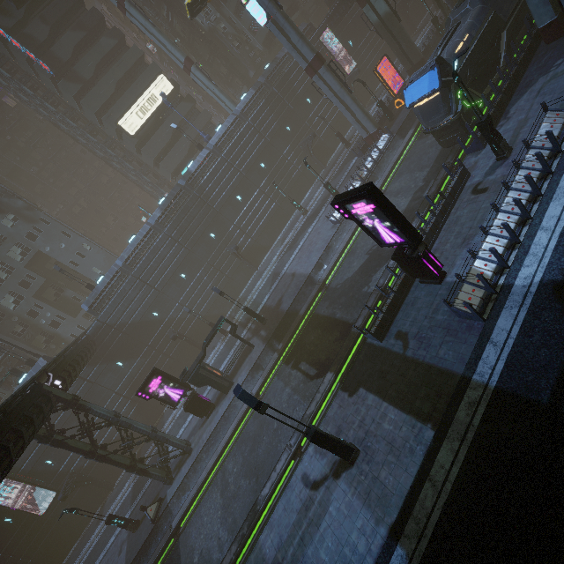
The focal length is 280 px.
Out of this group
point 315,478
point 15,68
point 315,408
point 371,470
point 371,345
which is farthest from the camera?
point 15,68

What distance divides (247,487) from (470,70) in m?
28.7

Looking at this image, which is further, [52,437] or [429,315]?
[52,437]

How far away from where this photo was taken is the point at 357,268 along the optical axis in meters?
21.2

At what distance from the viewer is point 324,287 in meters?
22.9

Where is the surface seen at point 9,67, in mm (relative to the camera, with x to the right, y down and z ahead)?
(-41559, -32697, 42969)

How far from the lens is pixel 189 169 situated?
34.7 meters

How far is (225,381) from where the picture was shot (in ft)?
76.2

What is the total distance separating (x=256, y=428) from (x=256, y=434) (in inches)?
20.1

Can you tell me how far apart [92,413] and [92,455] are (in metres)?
2.96

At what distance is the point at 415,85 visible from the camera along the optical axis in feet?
58.5

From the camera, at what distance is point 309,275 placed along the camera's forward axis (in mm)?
24469

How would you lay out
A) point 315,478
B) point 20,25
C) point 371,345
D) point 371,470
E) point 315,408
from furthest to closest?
point 20,25 > point 315,408 > point 371,345 > point 315,478 > point 371,470

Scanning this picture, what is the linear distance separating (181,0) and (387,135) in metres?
41.5

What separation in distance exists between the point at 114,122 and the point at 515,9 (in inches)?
1783

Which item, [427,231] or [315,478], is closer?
[315,478]

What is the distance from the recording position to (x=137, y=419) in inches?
1300

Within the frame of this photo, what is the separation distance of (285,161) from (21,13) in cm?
3782

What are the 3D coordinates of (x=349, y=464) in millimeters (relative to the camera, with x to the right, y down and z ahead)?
(2712, 7356, 11344)

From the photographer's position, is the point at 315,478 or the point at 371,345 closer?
the point at 315,478

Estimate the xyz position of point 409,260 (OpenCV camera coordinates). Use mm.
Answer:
(5669, -961, 12555)

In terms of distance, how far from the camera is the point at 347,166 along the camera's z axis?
33156 mm

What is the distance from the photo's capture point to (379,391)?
12219 millimetres
